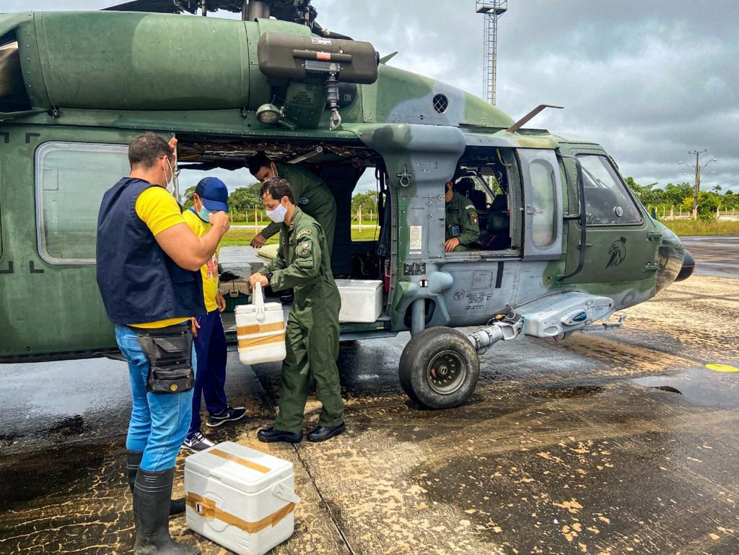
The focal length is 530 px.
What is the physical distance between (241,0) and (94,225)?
8.67ft

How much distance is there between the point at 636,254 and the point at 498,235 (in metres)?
1.52

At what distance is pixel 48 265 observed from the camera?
13.0 feet

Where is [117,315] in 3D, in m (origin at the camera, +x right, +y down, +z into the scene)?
(-1.24, 0.19, 2.63)

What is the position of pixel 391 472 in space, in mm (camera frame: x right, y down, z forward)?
(152, 1343, 3688)

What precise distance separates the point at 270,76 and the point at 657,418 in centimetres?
440

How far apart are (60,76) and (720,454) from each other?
5.65 metres

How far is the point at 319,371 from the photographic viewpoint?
13.5 ft

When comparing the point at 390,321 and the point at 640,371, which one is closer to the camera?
the point at 390,321

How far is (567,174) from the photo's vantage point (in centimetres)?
564

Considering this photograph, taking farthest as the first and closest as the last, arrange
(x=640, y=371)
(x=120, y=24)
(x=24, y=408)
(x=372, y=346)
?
(x=372, y=346) > (x=640, y=371) > (x=24, y=408) > (x=120, y=24)

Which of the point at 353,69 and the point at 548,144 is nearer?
the point at 353,69

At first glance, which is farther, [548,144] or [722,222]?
[722,222]

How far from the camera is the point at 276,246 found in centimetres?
790

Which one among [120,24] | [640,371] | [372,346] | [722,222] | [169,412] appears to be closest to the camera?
[169,412]

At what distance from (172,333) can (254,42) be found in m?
2.77

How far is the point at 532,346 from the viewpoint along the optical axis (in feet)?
24.3

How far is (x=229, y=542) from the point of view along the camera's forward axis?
2814 millimetres

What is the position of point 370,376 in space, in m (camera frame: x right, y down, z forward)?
(0.01, 1.11, 6.03)

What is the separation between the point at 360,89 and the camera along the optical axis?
5.20m

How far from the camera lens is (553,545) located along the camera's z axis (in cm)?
291

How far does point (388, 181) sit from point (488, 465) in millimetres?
2636

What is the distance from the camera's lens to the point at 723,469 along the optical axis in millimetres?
3781
